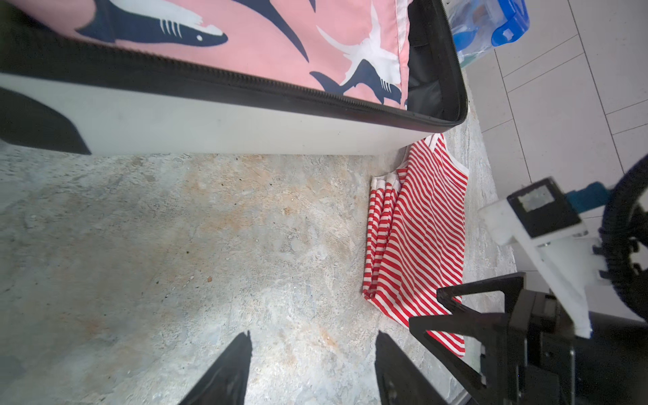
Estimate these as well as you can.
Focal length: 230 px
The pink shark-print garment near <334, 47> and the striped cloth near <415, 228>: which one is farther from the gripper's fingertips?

The striped cloth.

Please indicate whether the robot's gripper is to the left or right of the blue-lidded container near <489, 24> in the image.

Left.

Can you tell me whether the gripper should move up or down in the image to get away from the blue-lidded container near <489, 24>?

Down.

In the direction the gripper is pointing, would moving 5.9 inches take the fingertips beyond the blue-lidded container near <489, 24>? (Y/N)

N.

